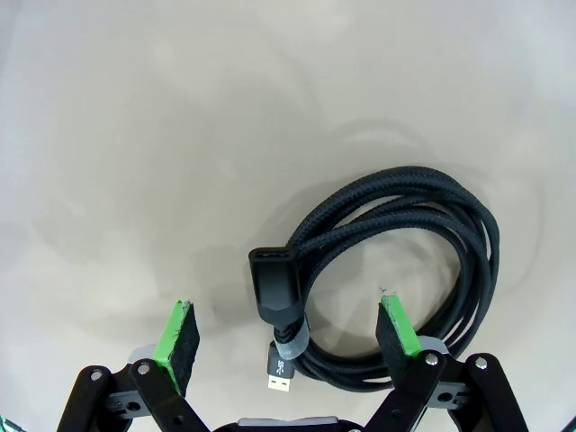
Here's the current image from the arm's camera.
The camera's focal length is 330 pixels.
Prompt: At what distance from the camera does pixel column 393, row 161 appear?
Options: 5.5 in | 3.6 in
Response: 5.5 in

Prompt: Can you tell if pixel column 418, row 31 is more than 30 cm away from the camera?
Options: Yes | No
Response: No

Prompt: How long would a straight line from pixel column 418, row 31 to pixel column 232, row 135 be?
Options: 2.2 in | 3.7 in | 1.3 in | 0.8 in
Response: 3.7 in

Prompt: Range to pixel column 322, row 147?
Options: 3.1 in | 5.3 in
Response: 5.3 in

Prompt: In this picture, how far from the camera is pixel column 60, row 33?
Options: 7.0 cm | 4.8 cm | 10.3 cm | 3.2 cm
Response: 10.3 cm

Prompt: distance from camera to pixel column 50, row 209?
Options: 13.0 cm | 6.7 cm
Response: 13.0 cm

